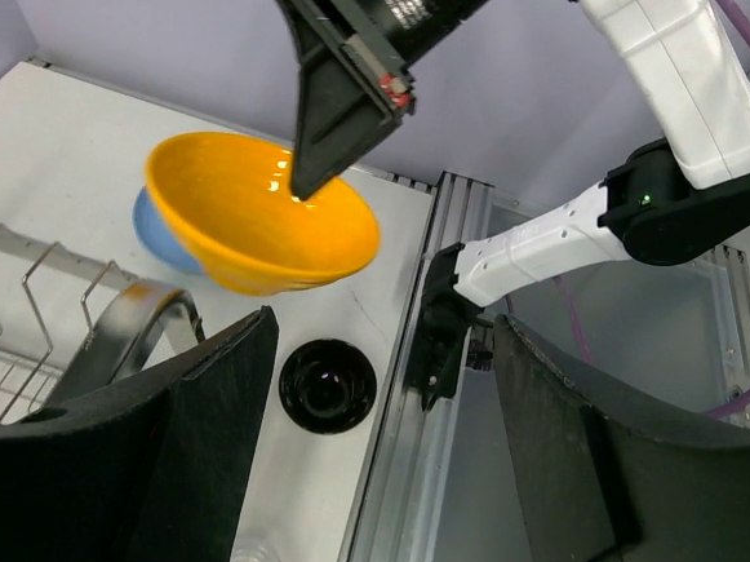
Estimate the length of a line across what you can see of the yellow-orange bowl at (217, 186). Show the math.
Real size ~ 11.7 cm
Opposite edges: (149, 158), (353, 272)
Apparent size = sqrt((353 - 149)**2 + (272 - 158)**2) = 234 px
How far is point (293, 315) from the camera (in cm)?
67.9
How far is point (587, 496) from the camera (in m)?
0.07
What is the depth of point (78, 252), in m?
0.66
